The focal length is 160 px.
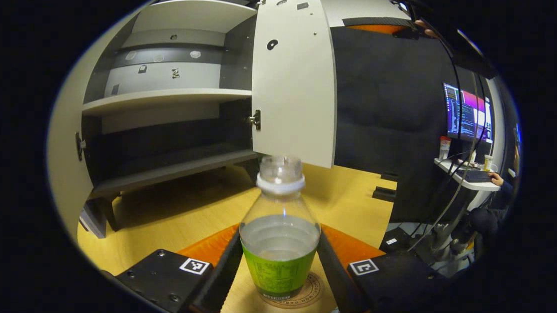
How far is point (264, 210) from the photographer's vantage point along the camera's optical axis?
4.14 inches

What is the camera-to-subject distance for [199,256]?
7.6cm

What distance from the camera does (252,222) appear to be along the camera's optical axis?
0.348 feet

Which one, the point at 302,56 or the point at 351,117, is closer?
the point at 302,56

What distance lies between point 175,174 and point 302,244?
1.100ft

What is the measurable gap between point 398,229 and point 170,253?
1.080 meters

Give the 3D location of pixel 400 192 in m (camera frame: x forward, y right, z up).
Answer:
(0.927, 0.927, -0.313)

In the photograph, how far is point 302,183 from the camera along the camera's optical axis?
4.15 inches

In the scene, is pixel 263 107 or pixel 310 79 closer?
pixel 310 79

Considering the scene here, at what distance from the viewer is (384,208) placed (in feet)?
1.134

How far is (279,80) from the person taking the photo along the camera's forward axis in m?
0.343

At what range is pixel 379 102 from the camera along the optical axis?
911 millimetres

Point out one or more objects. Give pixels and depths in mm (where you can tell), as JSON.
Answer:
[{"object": "bottle", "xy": [279, 245], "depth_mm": 96}, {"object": "coaster", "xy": [307, 295]}]

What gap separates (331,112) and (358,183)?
0.349 meters

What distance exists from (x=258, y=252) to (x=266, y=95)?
387mm

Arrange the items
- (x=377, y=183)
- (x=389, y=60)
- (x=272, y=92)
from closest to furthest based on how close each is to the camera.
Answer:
1. (x=272, y=92)
2. (x=377, y=183)
3. (x=389, y=60)

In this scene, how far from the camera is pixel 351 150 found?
1.098 meters

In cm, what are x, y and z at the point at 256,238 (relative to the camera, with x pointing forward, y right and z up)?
(9.9, -1.6, -6.6)
